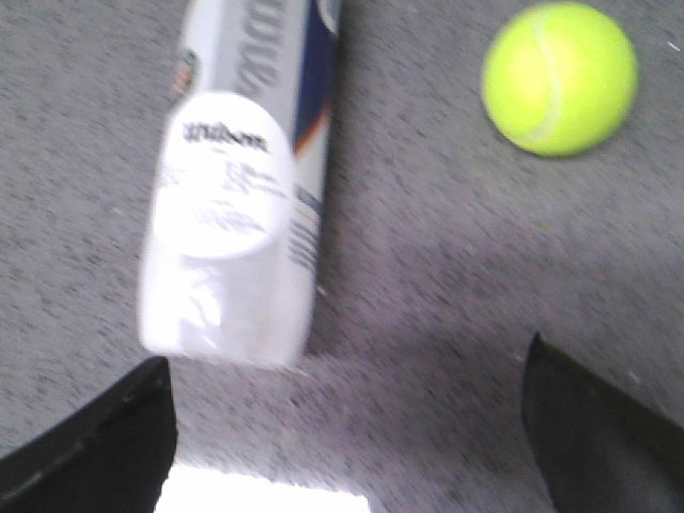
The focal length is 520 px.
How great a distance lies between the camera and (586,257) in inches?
10.28

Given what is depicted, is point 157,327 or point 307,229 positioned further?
point 307,229

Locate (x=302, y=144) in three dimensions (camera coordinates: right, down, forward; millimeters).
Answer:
(-19, -45, 232)

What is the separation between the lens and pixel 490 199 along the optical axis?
27.4 cm

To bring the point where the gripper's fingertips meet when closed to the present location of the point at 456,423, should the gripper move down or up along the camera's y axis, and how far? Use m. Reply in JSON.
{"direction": "down", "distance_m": 0.051}

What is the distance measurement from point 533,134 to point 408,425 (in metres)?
0.146

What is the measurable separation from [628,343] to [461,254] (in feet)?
0.285

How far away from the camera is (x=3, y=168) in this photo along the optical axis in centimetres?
30.5

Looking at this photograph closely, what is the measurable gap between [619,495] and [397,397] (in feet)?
0.568

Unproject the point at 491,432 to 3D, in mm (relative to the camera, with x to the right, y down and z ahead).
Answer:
(66, 86, 241)

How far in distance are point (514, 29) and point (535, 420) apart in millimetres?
193

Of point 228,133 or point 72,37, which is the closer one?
point 228,133

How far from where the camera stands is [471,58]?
0.987 ft

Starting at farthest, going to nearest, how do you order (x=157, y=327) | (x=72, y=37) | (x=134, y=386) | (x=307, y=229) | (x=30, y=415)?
1. (x=72, y=37)
2. (x=30, y=415)
3. (x=307, y=229)
4. (x=157, y=327)
5. (x=134, y=386)

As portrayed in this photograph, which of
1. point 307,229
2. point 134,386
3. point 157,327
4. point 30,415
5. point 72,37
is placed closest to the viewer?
point 134,386

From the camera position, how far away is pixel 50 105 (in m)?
0.316

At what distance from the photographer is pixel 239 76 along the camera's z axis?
22.5 cm

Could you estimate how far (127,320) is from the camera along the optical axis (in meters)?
0.271

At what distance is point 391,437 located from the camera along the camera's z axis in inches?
9.61

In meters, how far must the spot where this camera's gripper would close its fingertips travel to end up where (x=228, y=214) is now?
0.114

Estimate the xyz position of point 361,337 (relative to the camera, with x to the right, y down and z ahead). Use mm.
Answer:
(8, 45, 259)

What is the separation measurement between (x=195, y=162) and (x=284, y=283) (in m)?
0.062

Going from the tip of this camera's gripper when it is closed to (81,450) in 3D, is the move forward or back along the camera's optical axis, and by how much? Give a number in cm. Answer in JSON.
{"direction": "back", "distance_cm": 3.8}

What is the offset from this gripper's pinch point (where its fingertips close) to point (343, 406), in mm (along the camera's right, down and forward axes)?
(-2, 45, 133)

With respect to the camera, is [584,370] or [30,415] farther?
[30,415]

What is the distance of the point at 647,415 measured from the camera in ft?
0.276

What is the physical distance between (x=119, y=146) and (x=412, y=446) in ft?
0.747
